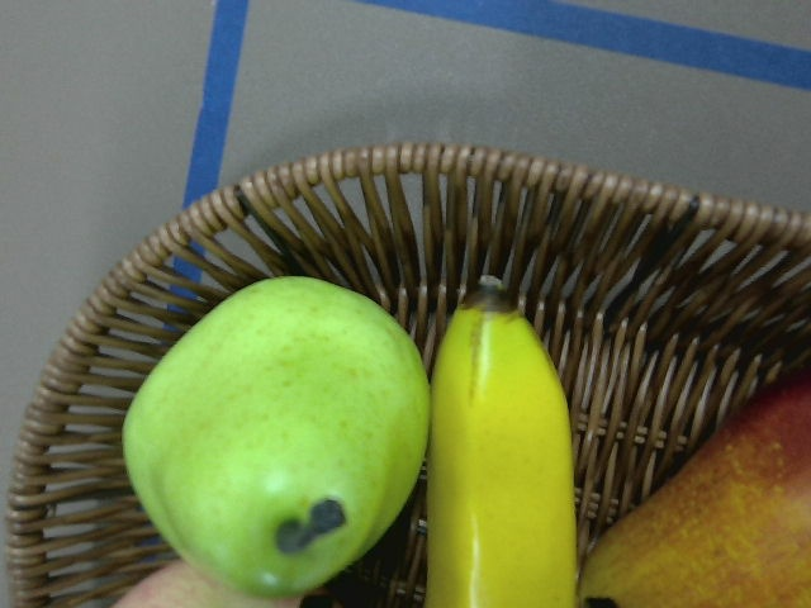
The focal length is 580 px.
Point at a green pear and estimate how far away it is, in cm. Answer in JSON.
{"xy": [279, 431], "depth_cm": 11.8}
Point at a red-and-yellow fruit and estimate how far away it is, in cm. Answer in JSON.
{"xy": [710, 507], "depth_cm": 13.1}
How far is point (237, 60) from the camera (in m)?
0.18
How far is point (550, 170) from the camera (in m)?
0.14
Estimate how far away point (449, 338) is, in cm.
14.5
